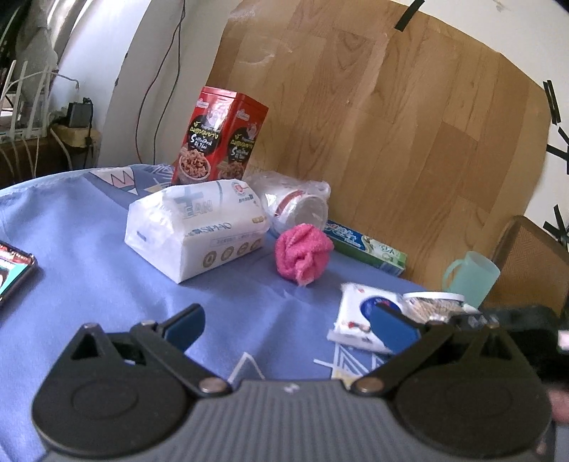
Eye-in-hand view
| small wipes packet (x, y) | [359, 313] |
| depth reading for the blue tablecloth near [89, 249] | 20 centimeters |
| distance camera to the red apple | No red apple in this image |
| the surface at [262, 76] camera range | 47 centimeters |
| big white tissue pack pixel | [196, 231] |
